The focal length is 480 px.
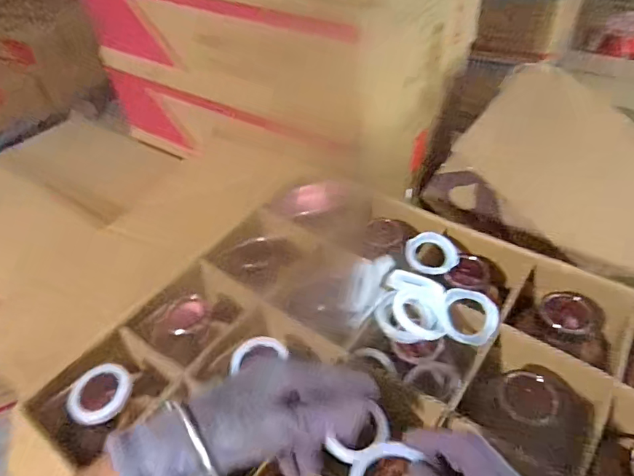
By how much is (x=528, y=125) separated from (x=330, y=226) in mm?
650

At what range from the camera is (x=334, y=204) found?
65.3cm

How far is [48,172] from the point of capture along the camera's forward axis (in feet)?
3.87

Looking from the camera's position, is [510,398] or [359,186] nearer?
[510,398]

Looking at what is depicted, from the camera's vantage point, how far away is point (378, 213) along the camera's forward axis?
64.1cm

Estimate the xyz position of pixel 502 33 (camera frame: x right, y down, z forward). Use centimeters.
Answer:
(76.3, -83.9, 195.4)

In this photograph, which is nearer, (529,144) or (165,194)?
(165,194)

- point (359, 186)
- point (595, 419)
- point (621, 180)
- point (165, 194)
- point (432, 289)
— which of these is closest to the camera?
point (595, 419)

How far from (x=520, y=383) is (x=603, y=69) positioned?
2082 mm

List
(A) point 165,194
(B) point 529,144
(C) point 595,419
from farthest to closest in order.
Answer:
(B) point 529,144 → (A) point 165,194 → (C) point 595,419

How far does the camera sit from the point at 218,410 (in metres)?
0.30

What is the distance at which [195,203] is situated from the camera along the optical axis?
82.6cm

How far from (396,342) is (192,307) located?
0.23 metres

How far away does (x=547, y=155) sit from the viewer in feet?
3.37

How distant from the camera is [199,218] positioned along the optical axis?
82.8 centimetres

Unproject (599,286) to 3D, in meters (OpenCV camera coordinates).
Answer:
(0.324, 0.056, 0.559)

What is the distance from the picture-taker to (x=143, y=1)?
854 mm

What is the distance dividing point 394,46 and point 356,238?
381 millimetres

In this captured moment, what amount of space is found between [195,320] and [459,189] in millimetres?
660

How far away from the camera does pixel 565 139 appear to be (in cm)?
101.2

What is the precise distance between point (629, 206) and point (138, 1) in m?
0.98

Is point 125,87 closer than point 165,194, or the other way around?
point 165,194

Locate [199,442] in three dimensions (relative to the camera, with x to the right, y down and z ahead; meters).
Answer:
(-0.070, 0.122, 0.295)
